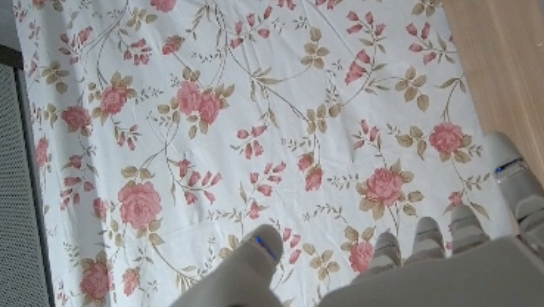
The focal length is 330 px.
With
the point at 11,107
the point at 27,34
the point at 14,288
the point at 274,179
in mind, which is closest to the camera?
the point at 274,179

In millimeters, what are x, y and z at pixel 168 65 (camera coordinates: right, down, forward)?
(-179, -146, 681)

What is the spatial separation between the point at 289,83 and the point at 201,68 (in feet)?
0.573

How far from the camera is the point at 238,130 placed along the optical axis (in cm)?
59.9

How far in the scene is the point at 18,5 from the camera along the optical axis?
34.65 inches

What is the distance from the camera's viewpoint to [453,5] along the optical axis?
0.431 metres

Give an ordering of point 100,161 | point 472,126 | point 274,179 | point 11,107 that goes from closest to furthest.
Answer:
point 472,126 → point 274,179 → point 100,161 → point 11,107

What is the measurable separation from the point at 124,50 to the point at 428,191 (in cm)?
61.7

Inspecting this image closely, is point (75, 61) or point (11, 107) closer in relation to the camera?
point (75, 61)

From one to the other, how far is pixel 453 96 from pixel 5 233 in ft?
4.637

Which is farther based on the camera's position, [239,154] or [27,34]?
[27,34]

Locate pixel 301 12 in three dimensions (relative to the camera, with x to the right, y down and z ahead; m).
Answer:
(0.057, -0.222, 0.587)

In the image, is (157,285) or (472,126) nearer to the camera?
(472,126)

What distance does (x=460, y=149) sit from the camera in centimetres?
44.2

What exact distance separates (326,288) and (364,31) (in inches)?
15.19

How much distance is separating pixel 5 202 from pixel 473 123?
145.2 centimetres

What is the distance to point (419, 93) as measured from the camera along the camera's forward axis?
1.577 feet

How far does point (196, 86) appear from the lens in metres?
0.649

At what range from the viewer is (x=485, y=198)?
1.368ft

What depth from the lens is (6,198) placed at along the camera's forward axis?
1.309 meters

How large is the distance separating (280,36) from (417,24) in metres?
0.232

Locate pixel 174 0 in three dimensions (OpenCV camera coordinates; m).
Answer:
(-0.170, -0.261, 0.699)

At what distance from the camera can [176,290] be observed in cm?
58.9
